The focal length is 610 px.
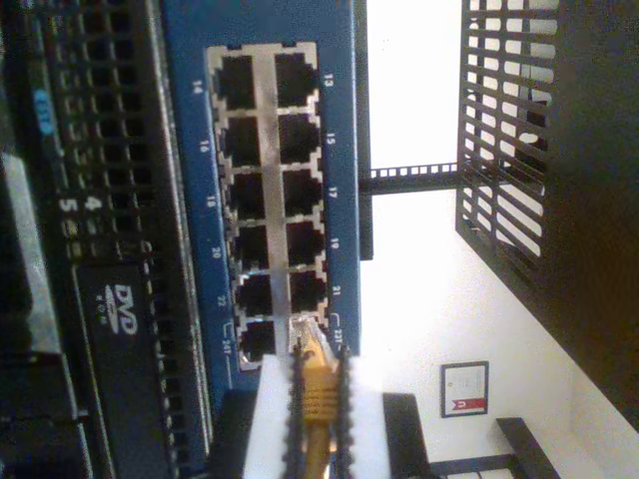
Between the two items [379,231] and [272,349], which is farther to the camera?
[379,231]

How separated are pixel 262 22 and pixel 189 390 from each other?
0.308 ft

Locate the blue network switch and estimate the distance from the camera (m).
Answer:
(180, 130), 0.146 m

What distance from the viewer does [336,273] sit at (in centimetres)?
16.4

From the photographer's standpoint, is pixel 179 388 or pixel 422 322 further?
pixel 422 322

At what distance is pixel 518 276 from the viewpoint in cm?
45.1

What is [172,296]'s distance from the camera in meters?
0.15

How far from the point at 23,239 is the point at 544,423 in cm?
408.5

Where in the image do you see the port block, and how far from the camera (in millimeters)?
(271, 200), 155 millimeters

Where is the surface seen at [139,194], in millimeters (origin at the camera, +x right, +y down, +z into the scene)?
(-43, -10, 141)

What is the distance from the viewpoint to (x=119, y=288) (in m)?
0.15

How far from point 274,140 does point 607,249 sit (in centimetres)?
24.0

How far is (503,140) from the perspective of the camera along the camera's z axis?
1.523 ft

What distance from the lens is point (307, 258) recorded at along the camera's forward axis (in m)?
0.16

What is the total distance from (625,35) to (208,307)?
0.809ft

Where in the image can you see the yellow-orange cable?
(319, 399)

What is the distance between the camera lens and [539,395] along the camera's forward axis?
376.9 cm

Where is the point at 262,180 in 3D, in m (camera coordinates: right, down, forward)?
(-0.016, -0.015, 0.154)

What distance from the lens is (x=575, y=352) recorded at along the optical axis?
1.213 ft

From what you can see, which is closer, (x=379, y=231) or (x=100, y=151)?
(x=100, y=151)
